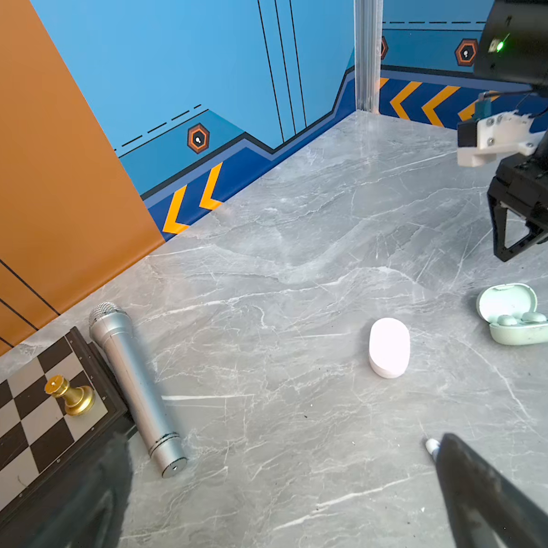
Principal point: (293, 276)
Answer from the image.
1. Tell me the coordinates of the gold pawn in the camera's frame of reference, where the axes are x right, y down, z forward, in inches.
-8.5, 4.5, 12.5
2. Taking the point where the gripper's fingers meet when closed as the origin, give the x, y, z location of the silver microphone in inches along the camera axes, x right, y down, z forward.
-6.5, 2.4, 9.9
